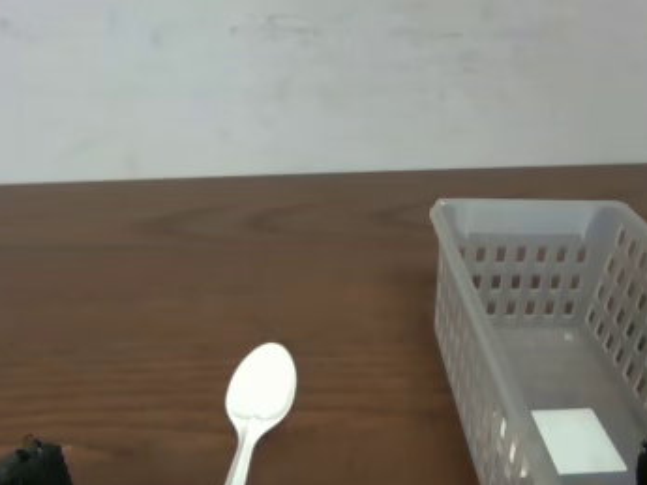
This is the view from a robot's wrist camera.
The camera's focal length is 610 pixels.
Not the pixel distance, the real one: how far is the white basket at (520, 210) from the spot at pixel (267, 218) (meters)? approx. 0.244 meters
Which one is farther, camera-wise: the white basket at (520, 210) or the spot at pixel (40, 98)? the spot at pixel (40, 98)
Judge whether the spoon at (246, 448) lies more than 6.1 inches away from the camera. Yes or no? yes
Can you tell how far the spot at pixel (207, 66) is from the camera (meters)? approx. 0.564 meters
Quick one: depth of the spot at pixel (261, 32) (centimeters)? approx. 55.6 centimeters
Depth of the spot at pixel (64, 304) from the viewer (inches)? approx. 16.7 inches
